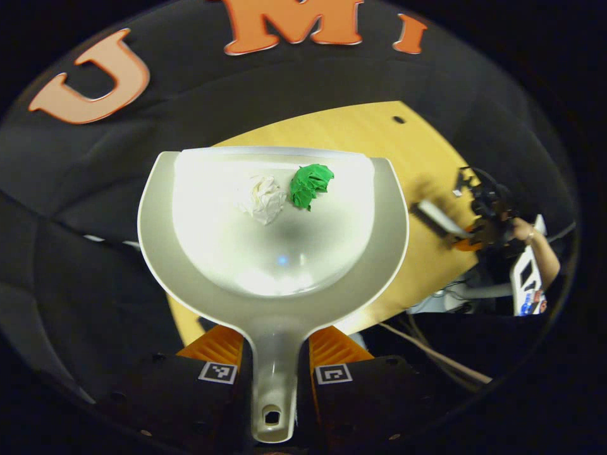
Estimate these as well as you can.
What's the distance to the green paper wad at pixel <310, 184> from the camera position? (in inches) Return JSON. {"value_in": 6.1}
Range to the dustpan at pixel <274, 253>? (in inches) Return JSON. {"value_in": 6.0}
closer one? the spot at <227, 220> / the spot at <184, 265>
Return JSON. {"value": "spot at <184, 265>"}
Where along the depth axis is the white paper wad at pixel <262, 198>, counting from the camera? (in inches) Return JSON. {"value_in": 5.9}
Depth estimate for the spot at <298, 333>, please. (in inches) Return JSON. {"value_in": 3.8}
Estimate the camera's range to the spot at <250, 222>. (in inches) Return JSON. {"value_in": 6.0}
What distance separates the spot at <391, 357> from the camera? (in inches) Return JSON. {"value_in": 2.5}
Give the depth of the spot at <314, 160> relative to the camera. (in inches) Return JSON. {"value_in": 6.3}
